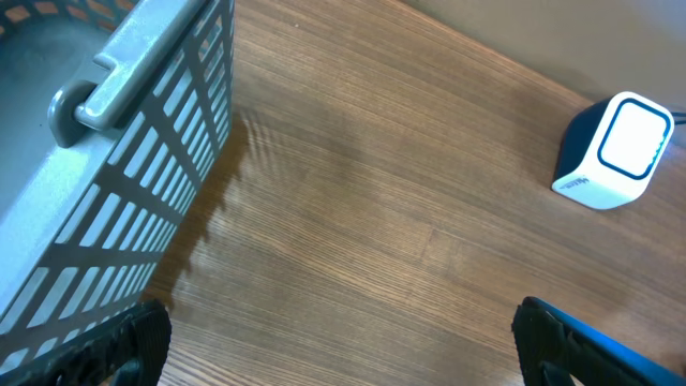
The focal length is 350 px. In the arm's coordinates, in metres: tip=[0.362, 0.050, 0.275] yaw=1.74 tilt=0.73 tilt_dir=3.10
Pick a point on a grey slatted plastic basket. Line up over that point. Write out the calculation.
Grey slatted plastic basket: at (91, 162)
Going straight down, the gripper lands at: (292, 291)
Offset right in the image ≈ -0.077 m
Offset up in the image ≈ 0.045 m
Image right, in the arm's axes = (cos(yaw), sin(yaw)) = (cos(1.74), sin(1.74)) = (-0.168, 0.986)
Image up, in the arm's axes = (-sin(yaw), cos(yaw)) = (-0.986, -0.168)
Move = offset right × image right + offset up × image up = -0.077 × (-0.168, 0.986) + 0.045 × (-0.986, -0.168) = (-0.031, -0.083) m
Goal = tip + move = (0.362, 0.050) + (-0.031, -0.083) = (0.331, -0.033) m
Length of the move = √((-0.031)² + (-0.083)²) = 0.089 m
Lined up already (within 0.02 m)? 0.089 ≥ 0.02, so no
